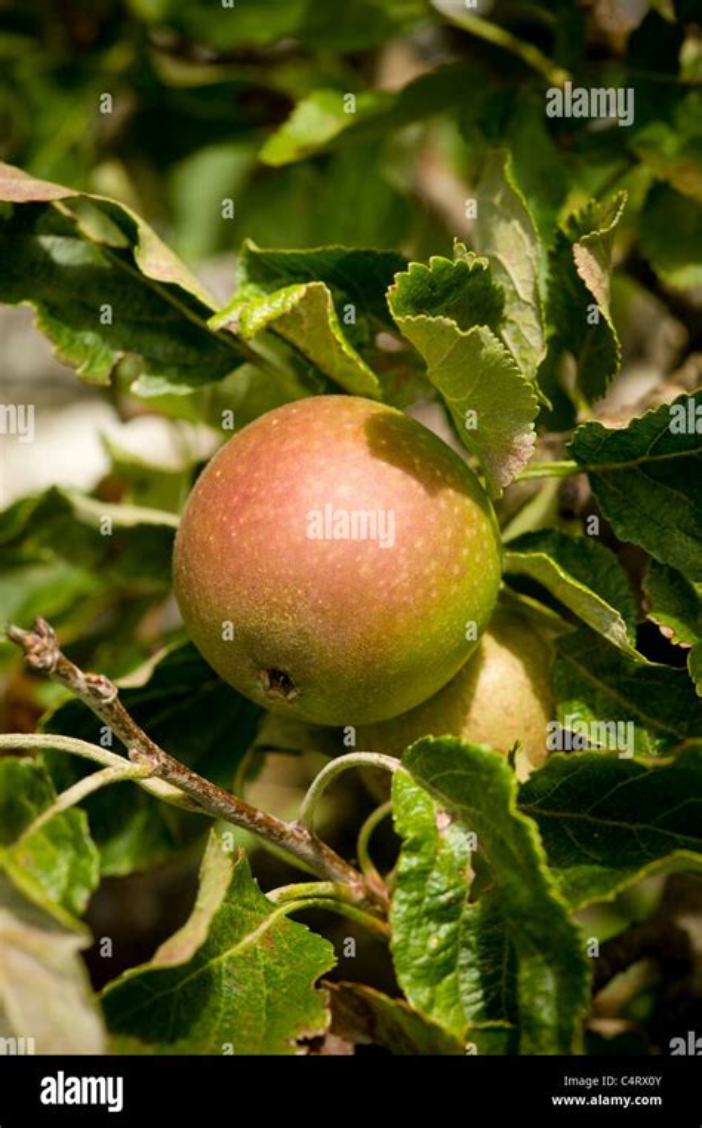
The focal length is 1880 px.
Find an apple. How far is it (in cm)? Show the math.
Position in the image: (336, 561)
Opposite edges: (289, 403), (384, 718)
Span in pixels = √((384 - 289)² + (718 - 403)²) = 329 px
Real span ≈ 6.9 cm
Depth = focal length × real span / span in pixels = 1880 × 6.9 / 329 = 39.4 cm
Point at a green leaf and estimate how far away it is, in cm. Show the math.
Position in the image: (511, 894)
Opposite edges: (449, 737), (567, 1051)
Span in pixels = √((567 - 449)² + (1051 - 737)²) = 335 px
Real span ≈ 6.6 cm
Depth = focal length × real span / span in pixels = 1880 × 6.6 / 335 = 37.0 cm
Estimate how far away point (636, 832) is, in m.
0.401
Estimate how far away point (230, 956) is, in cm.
40.0
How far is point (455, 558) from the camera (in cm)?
40.0
